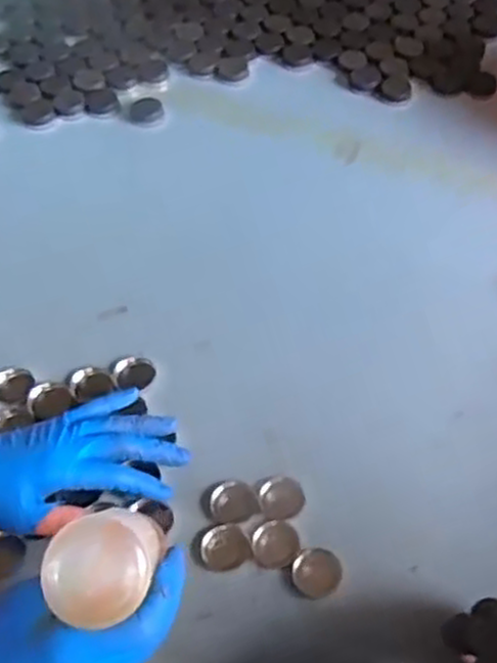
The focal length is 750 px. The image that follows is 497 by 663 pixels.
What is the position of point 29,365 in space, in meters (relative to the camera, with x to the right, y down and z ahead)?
(-0.179, 0.029, 0.642)

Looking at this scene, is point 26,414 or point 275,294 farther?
point 275,294

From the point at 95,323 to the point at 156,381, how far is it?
82 millimetres

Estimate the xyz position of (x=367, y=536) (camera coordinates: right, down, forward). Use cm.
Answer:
(8.5, 14.7, 52.5)

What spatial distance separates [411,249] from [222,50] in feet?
1.180

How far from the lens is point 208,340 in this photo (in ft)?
2.125

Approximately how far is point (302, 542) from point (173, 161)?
1.407 feet

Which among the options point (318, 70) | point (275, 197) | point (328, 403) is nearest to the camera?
point (328, 403)

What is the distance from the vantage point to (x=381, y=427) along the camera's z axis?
1.919 feet

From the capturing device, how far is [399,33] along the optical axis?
0.874 meters

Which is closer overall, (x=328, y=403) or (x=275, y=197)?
(x=328, y=403)

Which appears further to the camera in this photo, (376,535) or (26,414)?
(26,414)

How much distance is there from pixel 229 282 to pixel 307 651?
326 mm

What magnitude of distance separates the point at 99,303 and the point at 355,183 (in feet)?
0.890

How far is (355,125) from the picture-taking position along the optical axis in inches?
31.20

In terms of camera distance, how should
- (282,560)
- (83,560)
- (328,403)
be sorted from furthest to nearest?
(328,403)
(282,560)
(83,560)

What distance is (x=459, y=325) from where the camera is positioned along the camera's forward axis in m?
0.636

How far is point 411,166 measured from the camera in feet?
2.462

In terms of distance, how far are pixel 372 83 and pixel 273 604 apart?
56.8cm

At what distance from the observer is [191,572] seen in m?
0.525

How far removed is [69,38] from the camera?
0.919 meters

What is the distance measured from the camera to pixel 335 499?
1.793 ft

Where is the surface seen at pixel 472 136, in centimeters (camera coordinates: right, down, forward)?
(23.5, -20.3, 78.0)
